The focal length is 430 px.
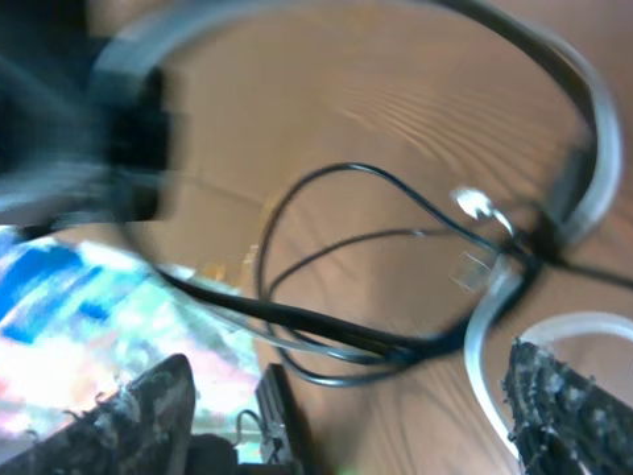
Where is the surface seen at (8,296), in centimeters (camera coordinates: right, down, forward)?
(-62.5, 11.9, 89.8)

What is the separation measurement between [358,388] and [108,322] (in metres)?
0.708

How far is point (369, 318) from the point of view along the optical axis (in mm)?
510

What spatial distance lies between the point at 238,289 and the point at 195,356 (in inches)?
9.19

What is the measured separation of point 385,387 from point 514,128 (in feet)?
0.956

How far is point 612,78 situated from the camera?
321mm

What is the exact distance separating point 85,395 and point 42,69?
1.136m

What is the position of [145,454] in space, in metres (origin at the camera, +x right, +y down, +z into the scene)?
(-0.032, 0.041, 0.083)

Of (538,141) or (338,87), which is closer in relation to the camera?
(538,141)

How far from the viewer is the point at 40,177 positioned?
107 millimetres

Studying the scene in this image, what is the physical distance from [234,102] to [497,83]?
54.0cm

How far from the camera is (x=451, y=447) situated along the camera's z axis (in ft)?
1.161

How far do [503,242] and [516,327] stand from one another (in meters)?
0.077

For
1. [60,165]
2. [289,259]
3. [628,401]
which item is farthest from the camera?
[289,259]

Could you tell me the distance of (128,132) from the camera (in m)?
0.100

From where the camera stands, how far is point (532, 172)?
36.4cm

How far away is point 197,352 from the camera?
1.074 metres

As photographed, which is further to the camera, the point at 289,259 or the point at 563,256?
the point at 289,259

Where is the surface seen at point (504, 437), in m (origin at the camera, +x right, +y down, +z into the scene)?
(0.142, 0.151, 0.315)

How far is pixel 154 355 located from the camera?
3.437 feet

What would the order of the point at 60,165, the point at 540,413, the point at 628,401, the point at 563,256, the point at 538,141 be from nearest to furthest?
the point at 540,413
the point at 60,165
the point at 628,401
the point at 563,256
the point at 538,141

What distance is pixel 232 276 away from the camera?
1003 mm
